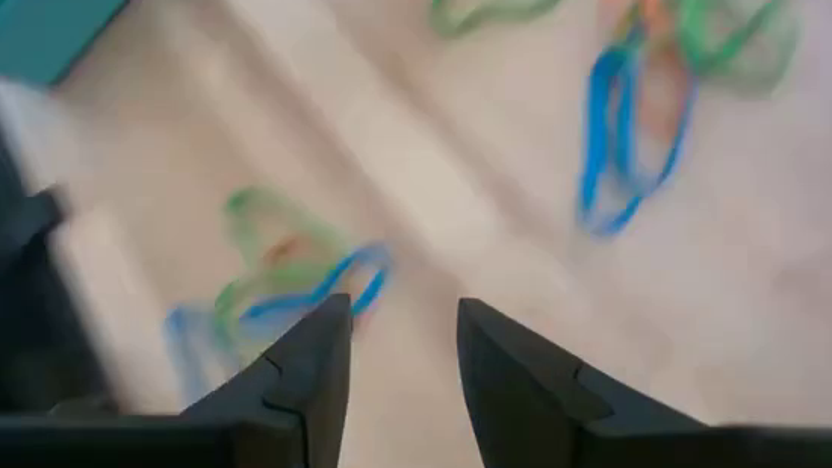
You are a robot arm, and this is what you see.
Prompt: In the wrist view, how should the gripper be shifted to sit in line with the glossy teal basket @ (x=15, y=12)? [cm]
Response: left 21.5 cm, then up 7.5 cm

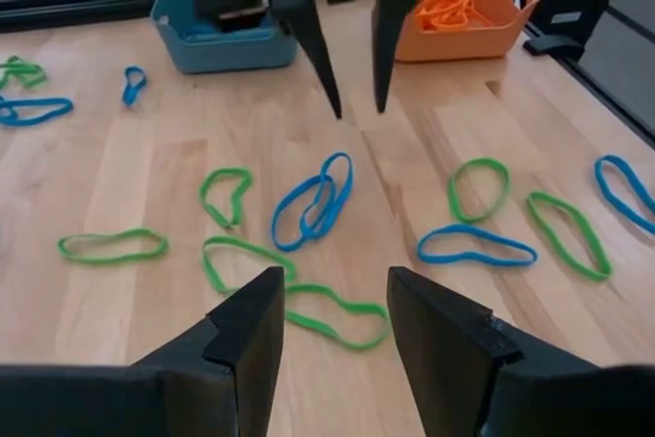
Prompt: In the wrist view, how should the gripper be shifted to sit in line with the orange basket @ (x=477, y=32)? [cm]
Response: right 16.5 cm, then up 10.1 cm

